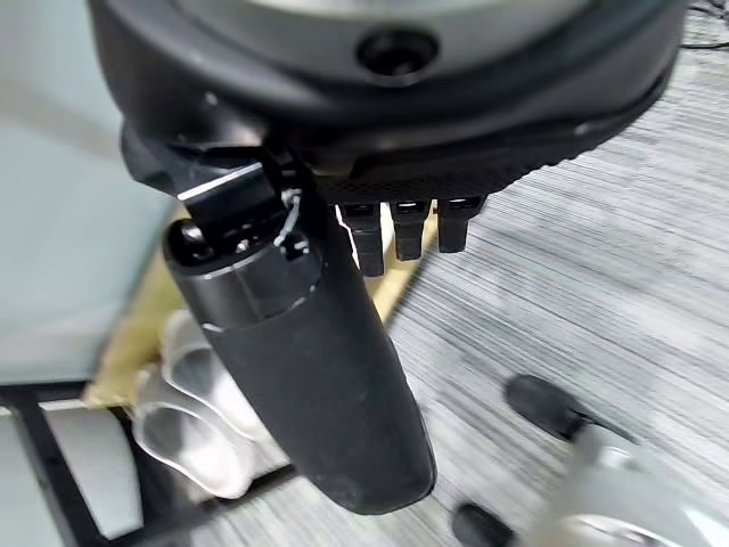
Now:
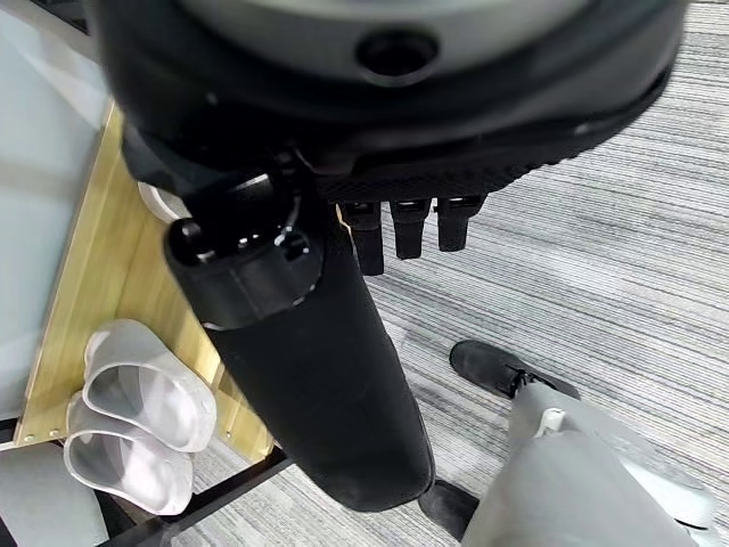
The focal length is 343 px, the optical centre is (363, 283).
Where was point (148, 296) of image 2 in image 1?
hidden
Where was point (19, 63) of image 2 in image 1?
hidden
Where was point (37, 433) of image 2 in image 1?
[104, 397]
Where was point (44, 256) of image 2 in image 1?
[141, 232]
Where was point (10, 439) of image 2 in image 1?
[76, 397]
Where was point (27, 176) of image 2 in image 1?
hidden
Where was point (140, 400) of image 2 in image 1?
[213, 382]
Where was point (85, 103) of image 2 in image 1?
hidden
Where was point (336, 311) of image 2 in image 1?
on the gripper
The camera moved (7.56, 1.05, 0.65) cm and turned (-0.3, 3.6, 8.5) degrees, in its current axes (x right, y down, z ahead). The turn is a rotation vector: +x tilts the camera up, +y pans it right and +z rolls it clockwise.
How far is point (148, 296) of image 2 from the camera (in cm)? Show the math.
In image 1: hidden, so can't triangulate
Depth ≈ 47.5 cm
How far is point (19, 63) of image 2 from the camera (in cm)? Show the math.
In image 1: hidden, so can't triangulate
Depth ≈ 37.0 cm
